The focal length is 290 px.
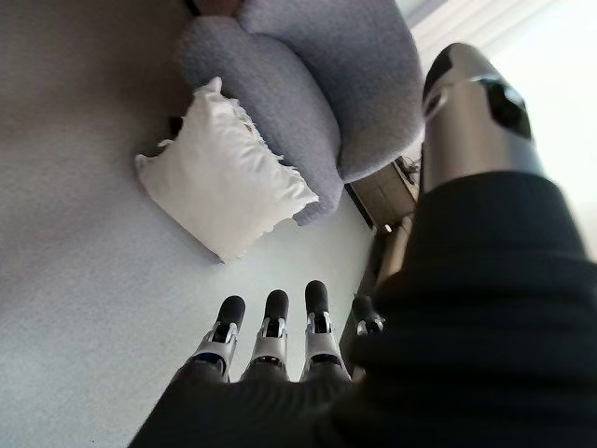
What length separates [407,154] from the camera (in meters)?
2.06

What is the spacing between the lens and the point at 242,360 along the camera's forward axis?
783 millimetres

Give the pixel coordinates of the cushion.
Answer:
(228,177)

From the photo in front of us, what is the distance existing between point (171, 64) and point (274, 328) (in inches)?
46.98

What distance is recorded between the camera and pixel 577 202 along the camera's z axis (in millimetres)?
1748

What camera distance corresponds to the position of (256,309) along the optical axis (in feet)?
2.94

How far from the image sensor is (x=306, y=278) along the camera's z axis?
3.786ft

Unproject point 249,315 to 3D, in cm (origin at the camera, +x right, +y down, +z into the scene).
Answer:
(-14.5, 26.2, 86.6)

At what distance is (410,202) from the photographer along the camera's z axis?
1.86m

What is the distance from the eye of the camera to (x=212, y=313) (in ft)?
2.54

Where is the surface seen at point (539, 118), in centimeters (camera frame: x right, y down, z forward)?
(136.6, -62.9, 161.9)

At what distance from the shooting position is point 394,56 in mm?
1039

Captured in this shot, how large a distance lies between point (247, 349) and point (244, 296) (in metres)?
0.15
